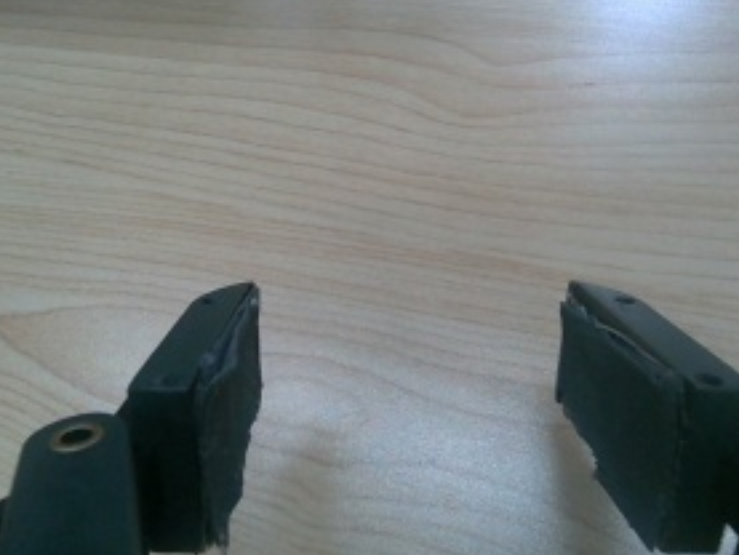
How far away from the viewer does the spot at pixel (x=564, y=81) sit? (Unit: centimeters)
It's 17.2 centimeters away.
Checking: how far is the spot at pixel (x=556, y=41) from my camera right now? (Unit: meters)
Looks like 0.183 meters.
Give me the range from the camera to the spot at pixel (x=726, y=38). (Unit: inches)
About 6.8 inches from the camera.
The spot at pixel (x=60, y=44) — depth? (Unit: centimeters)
Estimated at 22.2 centimeters.
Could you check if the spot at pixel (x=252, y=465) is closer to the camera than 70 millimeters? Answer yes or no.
no
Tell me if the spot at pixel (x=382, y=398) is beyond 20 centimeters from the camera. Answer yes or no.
no
